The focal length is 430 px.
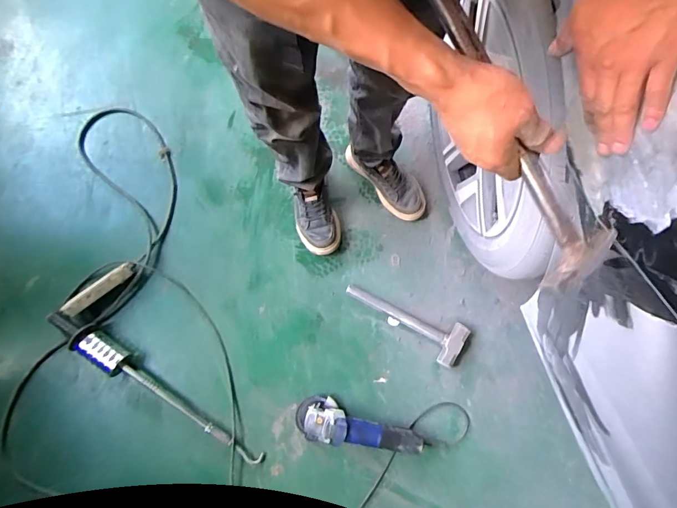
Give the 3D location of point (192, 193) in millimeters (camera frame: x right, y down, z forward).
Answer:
(-384, -159, 1174)

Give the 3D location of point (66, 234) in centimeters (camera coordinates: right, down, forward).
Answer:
(-68.1, -4.9, 113.6)

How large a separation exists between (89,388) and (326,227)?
0.667 meters

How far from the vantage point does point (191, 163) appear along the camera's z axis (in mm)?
1203

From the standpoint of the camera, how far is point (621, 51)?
1.090 feet

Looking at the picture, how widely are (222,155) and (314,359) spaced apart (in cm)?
61.3

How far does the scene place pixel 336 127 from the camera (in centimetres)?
121.4

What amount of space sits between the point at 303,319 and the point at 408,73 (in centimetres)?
83.4

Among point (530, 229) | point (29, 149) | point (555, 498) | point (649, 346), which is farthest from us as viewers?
point (29, 149)

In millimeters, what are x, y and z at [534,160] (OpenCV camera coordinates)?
(180, -86, 383)

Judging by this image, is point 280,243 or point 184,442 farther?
point 280,243

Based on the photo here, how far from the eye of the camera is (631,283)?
439 millimetres

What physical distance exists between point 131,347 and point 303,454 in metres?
0.480

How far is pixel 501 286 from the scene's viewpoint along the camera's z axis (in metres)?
1.079

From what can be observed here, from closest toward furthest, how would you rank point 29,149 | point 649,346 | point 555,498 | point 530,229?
point 649,346, point 530,229, point 555,498, point 29,149

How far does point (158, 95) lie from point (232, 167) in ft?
0.962

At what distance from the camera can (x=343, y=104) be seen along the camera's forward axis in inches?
48.16

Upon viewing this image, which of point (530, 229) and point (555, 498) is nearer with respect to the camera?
point (530, 229)

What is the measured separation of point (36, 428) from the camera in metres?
0.968

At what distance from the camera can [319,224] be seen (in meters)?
1.087

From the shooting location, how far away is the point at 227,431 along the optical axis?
3.340ft

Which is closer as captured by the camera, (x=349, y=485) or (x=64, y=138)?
(x=349, y=485)

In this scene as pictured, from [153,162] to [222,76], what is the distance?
12.48 inches
